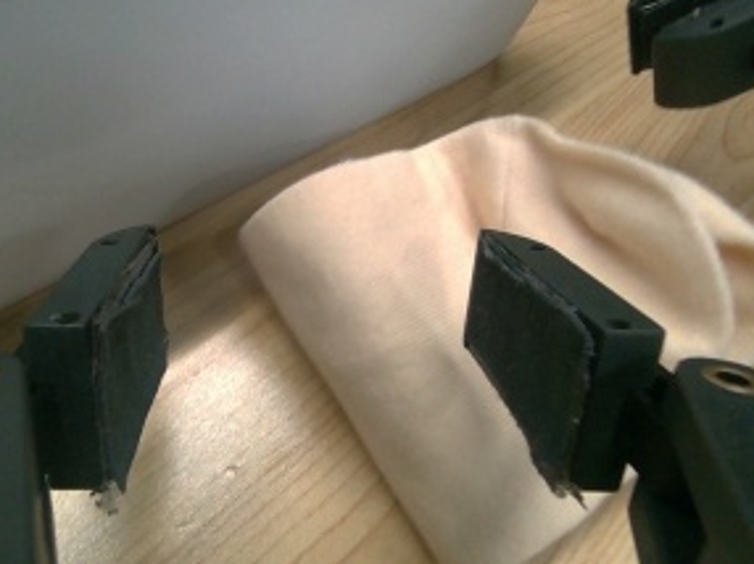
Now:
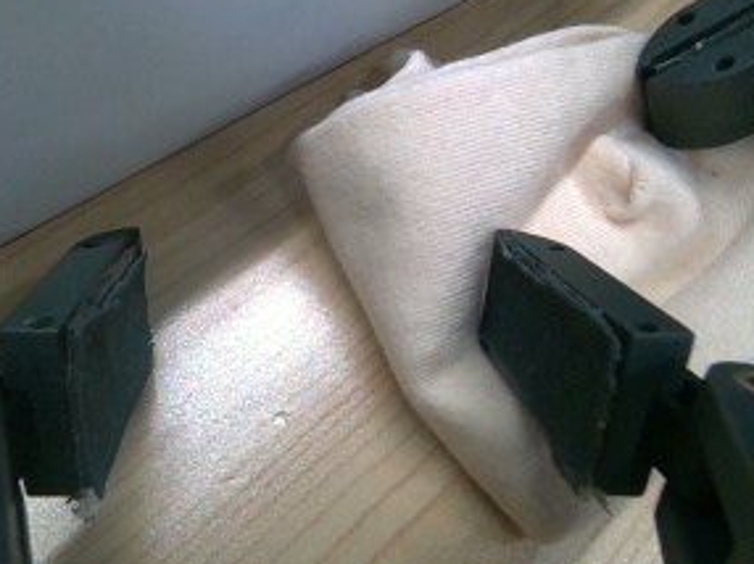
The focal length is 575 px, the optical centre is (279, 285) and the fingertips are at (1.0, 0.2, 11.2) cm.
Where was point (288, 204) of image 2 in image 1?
[243, 283]
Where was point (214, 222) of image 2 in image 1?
[173, 303]
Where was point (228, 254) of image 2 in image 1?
[188, 328]
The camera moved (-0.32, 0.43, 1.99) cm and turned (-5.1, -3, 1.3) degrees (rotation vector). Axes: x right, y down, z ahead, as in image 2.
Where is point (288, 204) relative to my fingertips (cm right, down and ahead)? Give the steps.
In image 1: (243, 283)
Lens distortion: small
With the camera's turn undone = (243, 283) rotated by (5.1, 3, -1.3) degrees = (272, 232)
Parallax in y = 232 − 204 = 28 px
Pixels from centre = 232 − 285 = -53 px
Depth = (focal length × move down − pixels from centre × move ahead) / parallax = (575 × 0.43 − (-53) × 1.99) / 28 = (247.25 − (-105.47)) / 28 = 352.72 / 28 = 12.6 cm
Right of the camera = (x − centre x) × depth / focal length = (288 − 279) × 12.6 / 575 = 0.2 cm
Down from the camera = (y − centre y) × depth / focal length = (204 − 285) × 12.6 / 575 = -1.8 cm
From the fingertips = (right, down, depth) − fingertips = (0.2, -1.8, 12.6) − (1.0, 0.2, 11.2) = (-0.8, -2.0, 1.4) cm
Between the fingers? no
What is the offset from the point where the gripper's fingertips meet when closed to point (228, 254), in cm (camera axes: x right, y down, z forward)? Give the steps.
In image 1: (188, 328)
Lens distortion: small
With the camera's turn undone = (188, 328) rotated by (5.1, 3, -1.3) degrees = (219, 278)
Parallax in y = 278 − 254 = 24 px
Pixels from centre = 278 − 285 = -7 px
Depth = (focal length × move down − pixels from centre × move ahead) / parallax = (575 × 0.43 − (-7) × 1.99) / 24 = (247.25 − (-13.93)) / 24 = 261.18 / 24 = 10.9 cm
Right of the camera = (x − centre x) × depth / focal length = (228 − 279) × 10.9 / 575 = -1.0 cm
Down from the camera = (y − centre y) × depth / focal length = (254 − 285) × 10.9 / 575 = -0.6 cm
From the fingertips = (right, down, depth) − fingertips = (-1.0, -0.6, 10.9) − (1.0, 0.2, 11.2) = (-2.0, -0.8, -0.3) cm
Between the fingers? yes
